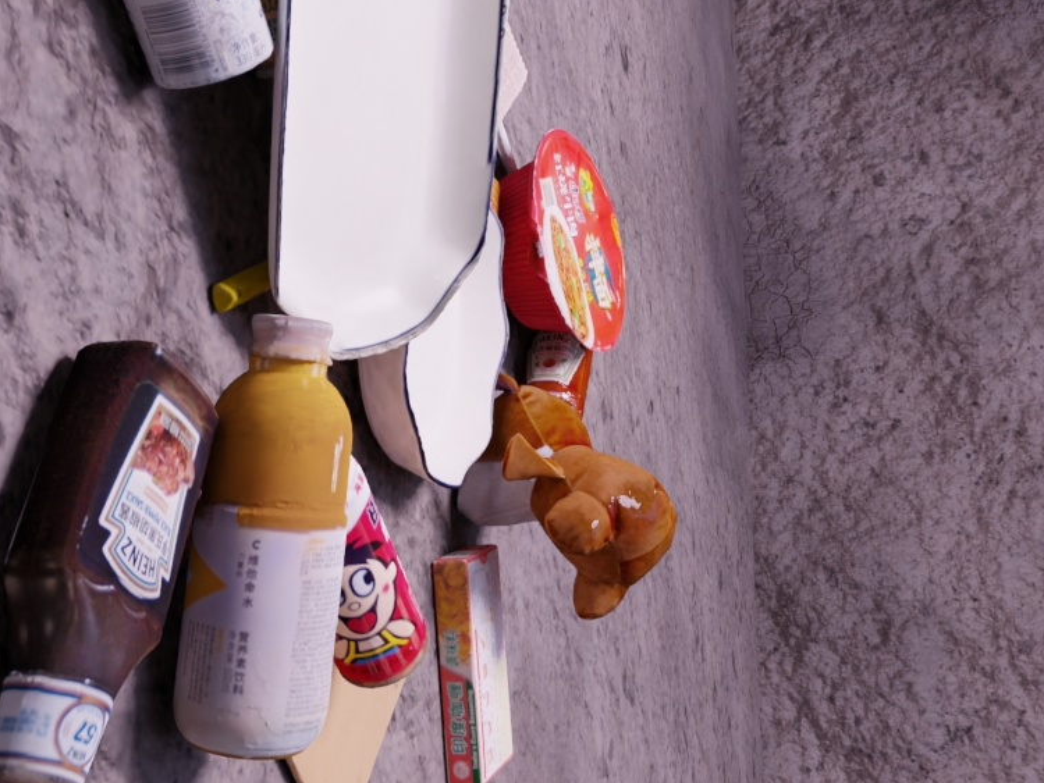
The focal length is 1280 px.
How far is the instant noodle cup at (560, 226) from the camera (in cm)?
108.8
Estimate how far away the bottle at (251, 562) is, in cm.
56.5
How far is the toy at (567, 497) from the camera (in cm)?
92.5
